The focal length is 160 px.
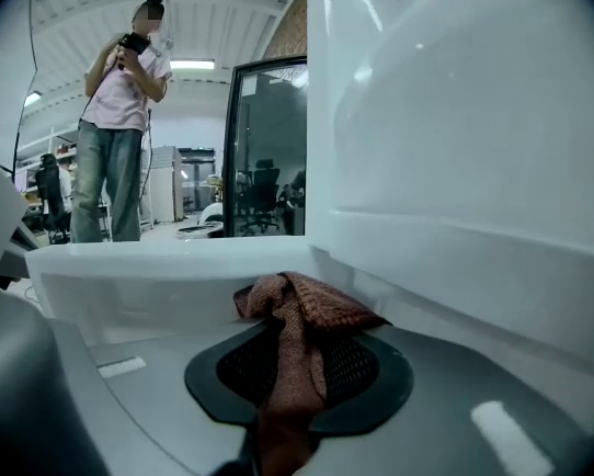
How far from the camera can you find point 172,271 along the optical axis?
0.340ft

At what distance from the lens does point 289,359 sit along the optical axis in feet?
0.29

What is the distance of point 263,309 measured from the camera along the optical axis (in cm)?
10.1

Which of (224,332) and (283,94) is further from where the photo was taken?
(283,94)

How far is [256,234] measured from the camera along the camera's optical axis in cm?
67.0

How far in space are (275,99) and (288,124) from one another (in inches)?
5.27

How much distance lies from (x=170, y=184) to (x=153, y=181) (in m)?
0.42

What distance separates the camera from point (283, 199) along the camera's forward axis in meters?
0.62

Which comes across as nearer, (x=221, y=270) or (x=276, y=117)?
(x=221, y=270)

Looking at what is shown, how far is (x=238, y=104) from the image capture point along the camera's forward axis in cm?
55.3

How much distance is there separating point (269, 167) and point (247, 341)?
629mm

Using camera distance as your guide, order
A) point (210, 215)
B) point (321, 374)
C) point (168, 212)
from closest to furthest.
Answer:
point (321, 374) → point (210, 215) → point (168, 212)

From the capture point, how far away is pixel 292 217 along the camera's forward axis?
629 millimetres

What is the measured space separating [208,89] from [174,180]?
2.12 meters

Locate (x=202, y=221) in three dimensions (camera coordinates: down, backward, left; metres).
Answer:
(-0.110, -1.018, 0.637)

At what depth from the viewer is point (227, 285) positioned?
11.2cm

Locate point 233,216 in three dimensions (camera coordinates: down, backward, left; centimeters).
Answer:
(-8.9, -66.7, 26.6)

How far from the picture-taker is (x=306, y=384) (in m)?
0.09

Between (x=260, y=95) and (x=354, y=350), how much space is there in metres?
0.81

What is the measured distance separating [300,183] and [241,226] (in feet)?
0.99

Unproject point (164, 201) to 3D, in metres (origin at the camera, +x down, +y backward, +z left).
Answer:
(-0.817, -3.171, 3.052)

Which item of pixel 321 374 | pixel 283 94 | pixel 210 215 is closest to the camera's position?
pixel 321 374

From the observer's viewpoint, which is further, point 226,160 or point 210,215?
point 210,215
